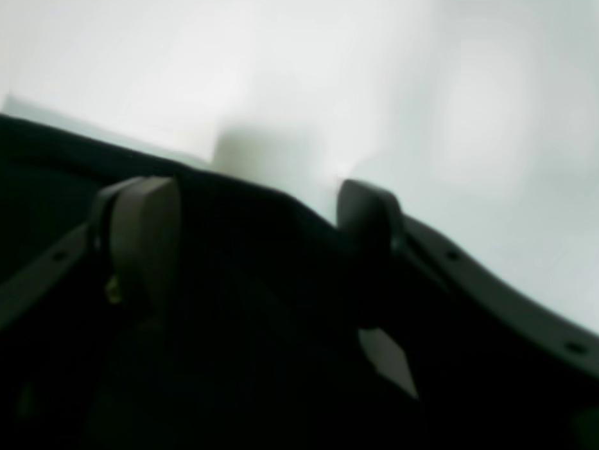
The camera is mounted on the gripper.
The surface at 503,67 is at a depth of 0.129 meters.
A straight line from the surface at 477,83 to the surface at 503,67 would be 0.009 meters long.
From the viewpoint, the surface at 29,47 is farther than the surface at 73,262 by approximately 0.118 meters.
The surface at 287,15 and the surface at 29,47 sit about 0.157 meters from each other.
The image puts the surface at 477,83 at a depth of 0.131 meters.
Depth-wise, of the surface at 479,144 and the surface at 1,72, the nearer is the surface at 479,144.
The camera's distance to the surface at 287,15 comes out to 0.147 meters.
